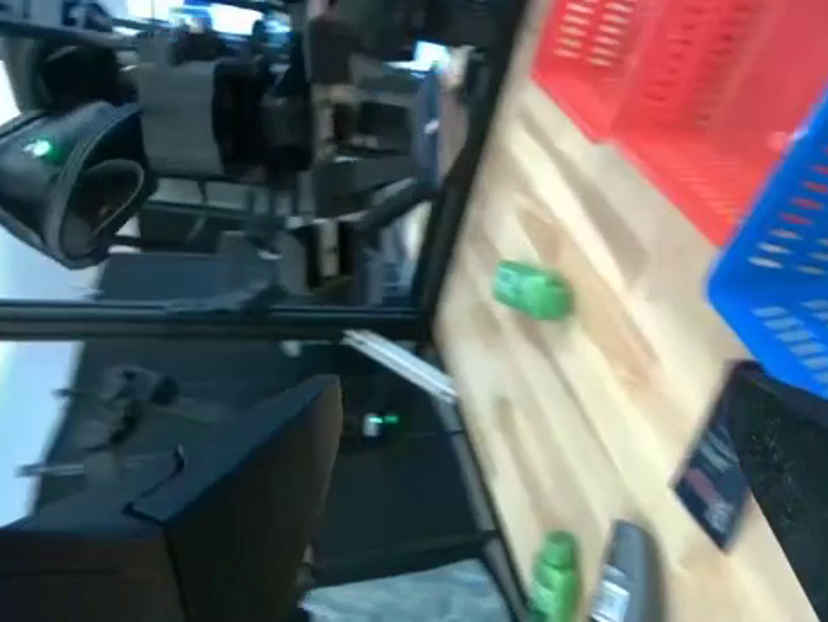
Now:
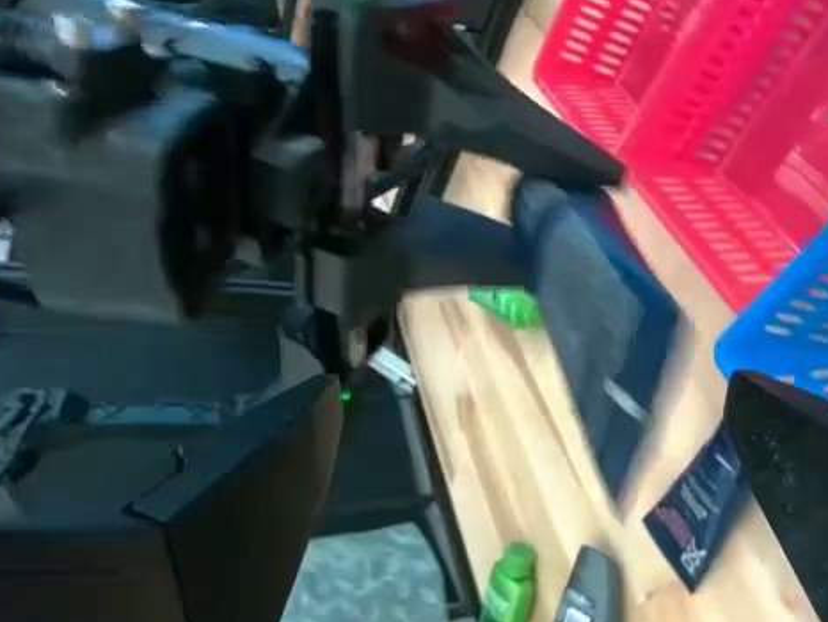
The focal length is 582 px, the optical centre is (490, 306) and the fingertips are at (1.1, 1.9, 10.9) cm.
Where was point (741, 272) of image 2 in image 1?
[726, 214]
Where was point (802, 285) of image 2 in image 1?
[775, 211]
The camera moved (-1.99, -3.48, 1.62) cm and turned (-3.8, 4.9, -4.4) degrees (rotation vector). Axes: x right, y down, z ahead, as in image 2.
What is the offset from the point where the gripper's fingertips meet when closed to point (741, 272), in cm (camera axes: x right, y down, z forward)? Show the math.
In image 1: (726, 214)
Lens distortion: small
Without the rotation = (726, 214) rotated by (3.8, -4.9, 4.4) degrees = (680, 194)
Parallax in y = 194 - 272 = -78 px
Pixels from centre = 194 - 306 = -112 px
Depth = (focal length × move down - pixels from centre × move ahead) / parallax = (582 × (-3.48) - (-112) × 1.62) / (-78) = (-2025.36 - (-181.44)) / (-78) = -1843.92 / (-78) = 23.6 cm
Right of the camera = (x - centre x) × depth / focal length = (741 - 490) × 23.6 / 582 = 10.2 cm
Down from the camera = (y - centre y) × depth / focal length = (272 - 306) × 23.6 / 582 = -1.4 cm
From the fingertips = (right, down, depth) - fingertips = (10.2, -1.4, 23.6) - (1.1, 1.9, 10.9) = (9.1, -3.3, 12.7) cm
Between the fingers? no
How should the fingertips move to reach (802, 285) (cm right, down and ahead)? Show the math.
In image 1: (775, 211)
Lens distortion: small
Without the rotation = (775, 211) rotated by (3.8, -4.9, 4.4) degrees = (726, 195)
Parallax in y = 195 - 285 = -90 px
Pixels from centre = 195 - 306 = -111 px
Depth = (focal length × move down - pixels from centre × move ahead) / parallax = (582 × (-3.48) - (-111) × 1.62) / (-90) = (-2025.36 - (-179.82)) / (-90) = -1845.54 / (-90) = 20.5 cm
Right of the camera = (x - centre x) × depth / focal length = (802 - 490) × 20.5 / 582 = 11.0 cm
Down from the camera = (y - centre y) × depth / focal length = (285 - 306) × 20.5 / 582 = -0.7 cm
From the fingertips = (right, down, depth) - fingertips = (11.0, -0.7, 20.5) - (1.1, 1.9, 10.9) = (9.9, -2.6, 9.6) cm
Between the fingers? no
